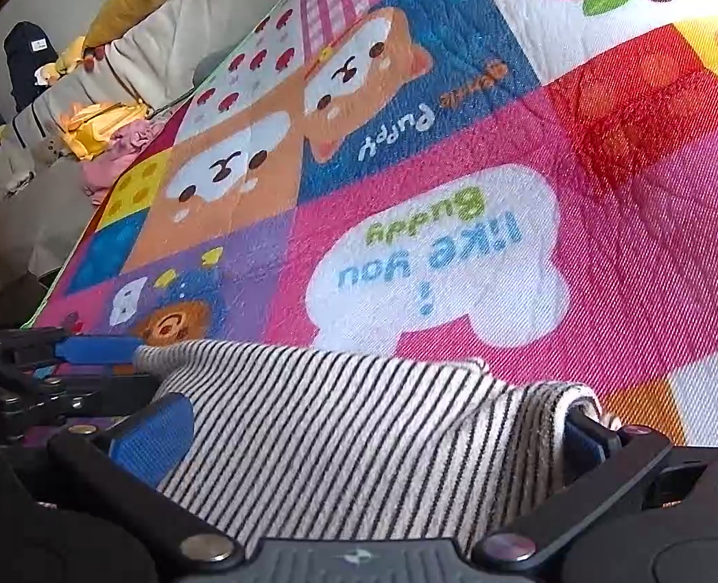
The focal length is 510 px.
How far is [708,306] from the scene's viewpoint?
0.158m

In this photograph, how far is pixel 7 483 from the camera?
65mm

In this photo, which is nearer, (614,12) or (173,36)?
(614,12)

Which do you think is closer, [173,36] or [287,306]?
[287,306]

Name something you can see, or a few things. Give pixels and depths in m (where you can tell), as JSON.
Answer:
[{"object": "brown-and-white striped garment", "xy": [353, 444]}, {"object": "colourful cartoon play mat", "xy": [662, 225], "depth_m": 0.188}]

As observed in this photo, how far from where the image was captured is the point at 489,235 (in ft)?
0.827

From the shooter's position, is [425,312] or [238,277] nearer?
[425,312]

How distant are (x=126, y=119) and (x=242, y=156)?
1130 mm

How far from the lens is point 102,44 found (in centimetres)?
138.1

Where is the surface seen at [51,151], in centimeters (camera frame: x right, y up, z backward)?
(-121.8, 54.6, -170.1)

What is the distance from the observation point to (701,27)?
0.216m

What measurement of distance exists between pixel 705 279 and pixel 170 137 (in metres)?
0.567

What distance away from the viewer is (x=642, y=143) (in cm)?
21.4

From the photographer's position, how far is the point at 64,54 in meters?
1.607

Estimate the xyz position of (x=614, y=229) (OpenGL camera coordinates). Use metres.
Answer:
(0.114, 0.027, -0.206)

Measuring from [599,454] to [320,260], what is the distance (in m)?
0.234

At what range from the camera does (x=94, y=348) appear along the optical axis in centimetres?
28.0

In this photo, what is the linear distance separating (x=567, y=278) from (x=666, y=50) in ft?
0.500
